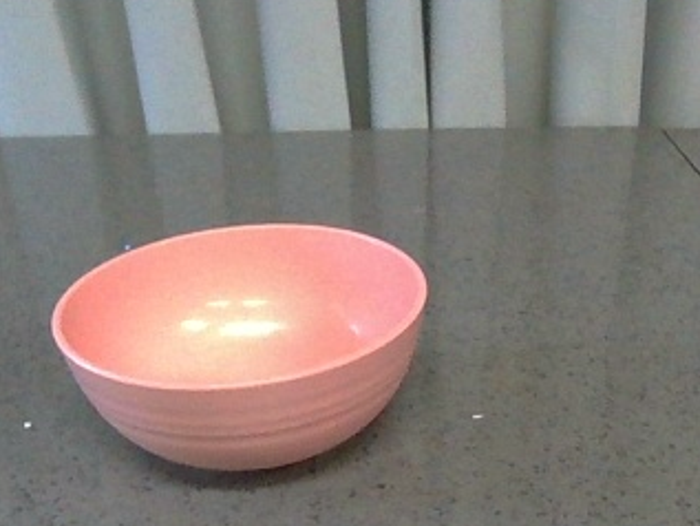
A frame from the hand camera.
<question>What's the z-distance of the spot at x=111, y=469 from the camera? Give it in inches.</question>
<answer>13 inches</answer>
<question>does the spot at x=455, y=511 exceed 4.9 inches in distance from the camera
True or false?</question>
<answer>True</answer>
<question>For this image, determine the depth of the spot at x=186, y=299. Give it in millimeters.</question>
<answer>390 millimeters</answer>
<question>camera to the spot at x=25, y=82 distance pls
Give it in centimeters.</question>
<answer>76 centimeters</answer>
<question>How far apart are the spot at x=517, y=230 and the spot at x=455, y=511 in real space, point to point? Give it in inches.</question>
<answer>11 inches</answer>
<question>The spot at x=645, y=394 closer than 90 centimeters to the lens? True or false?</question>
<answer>True</answer>
